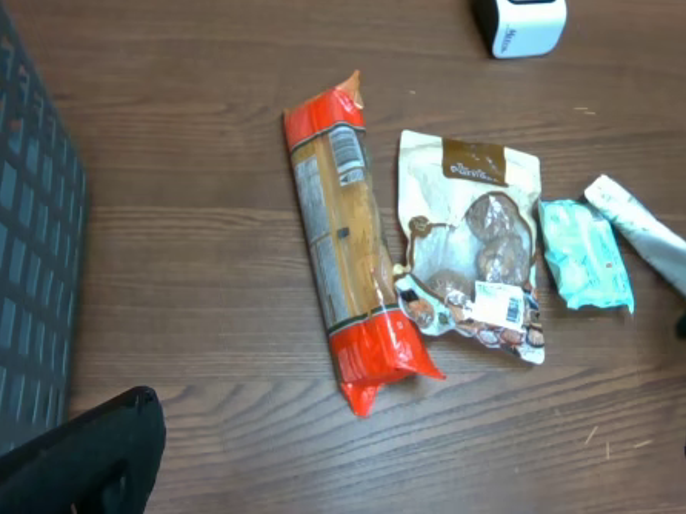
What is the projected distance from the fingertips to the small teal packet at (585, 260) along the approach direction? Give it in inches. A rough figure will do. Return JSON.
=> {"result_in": 14}
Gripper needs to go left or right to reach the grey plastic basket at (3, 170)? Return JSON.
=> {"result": "left"}
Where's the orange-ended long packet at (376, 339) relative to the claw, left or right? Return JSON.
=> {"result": "left"}
